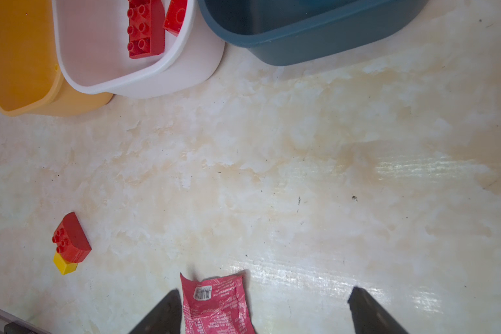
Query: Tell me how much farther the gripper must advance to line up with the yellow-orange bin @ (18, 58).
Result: ~27.3cm
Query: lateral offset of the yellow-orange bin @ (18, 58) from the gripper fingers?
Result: left 33.1cm
